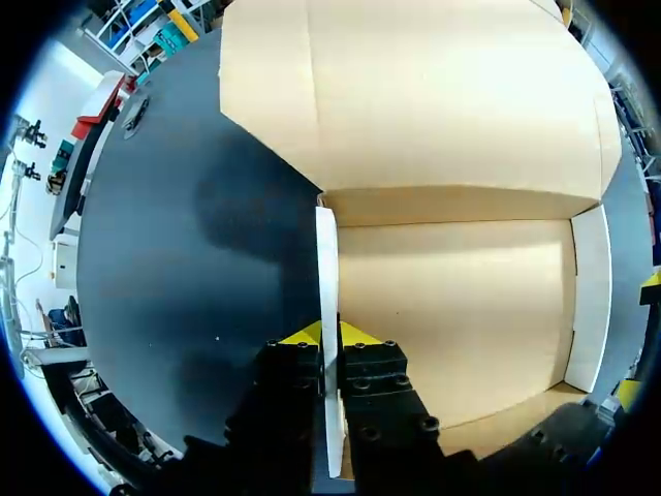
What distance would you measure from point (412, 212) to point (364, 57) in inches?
3.17

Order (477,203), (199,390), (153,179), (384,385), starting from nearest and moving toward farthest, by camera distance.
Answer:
(384,385) → (477,203) → (199,390) → (153,179)

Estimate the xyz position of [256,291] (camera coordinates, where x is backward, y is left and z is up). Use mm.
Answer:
(-123, 45, -29)

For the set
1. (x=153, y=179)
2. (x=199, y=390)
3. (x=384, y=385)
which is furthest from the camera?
(x=153, y=179)

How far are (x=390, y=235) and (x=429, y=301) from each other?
47mm

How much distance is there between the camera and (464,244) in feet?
0.392

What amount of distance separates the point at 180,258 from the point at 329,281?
0.119 m

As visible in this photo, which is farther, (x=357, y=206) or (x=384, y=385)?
(x=357, y=206)

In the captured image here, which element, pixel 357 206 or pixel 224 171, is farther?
pixel 224 171

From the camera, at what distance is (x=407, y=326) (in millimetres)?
118

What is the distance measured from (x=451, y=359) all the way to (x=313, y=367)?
97 millimetres

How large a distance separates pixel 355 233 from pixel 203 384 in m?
0.159

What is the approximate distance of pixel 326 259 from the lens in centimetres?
9.5

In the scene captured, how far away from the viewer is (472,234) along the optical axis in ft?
0.391

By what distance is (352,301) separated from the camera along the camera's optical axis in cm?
12.4

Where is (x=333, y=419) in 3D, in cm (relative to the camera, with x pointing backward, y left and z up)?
(-8.9, 0.0, -9.4)

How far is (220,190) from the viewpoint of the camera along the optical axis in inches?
5.42

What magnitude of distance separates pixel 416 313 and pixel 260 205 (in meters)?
0.116

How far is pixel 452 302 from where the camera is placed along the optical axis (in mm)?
117

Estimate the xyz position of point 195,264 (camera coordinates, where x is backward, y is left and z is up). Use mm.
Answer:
(-132, 96, -15)

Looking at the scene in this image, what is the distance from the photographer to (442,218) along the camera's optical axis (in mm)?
117

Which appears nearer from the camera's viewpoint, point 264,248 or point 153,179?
point 264,248

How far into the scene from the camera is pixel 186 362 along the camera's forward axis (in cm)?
12.1
